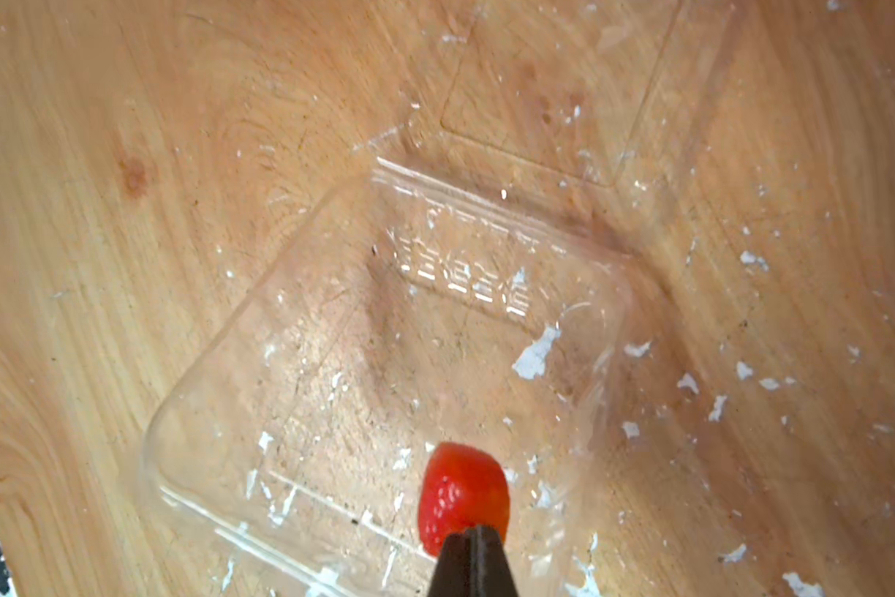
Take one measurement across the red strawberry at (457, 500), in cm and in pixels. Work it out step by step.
Physical span ~ 1.9 cm
Opposite edges: (420, 500), (510, 500)
Span in pixels = 510 - 420 = 90 px
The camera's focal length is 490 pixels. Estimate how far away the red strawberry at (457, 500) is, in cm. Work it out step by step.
Depth = focal length * physical span / span in pixels = 490 * 1.9 / 90 = 10.3 cm
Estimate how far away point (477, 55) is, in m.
0.18
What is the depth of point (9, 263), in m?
0.21
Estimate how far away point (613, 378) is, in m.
0.17
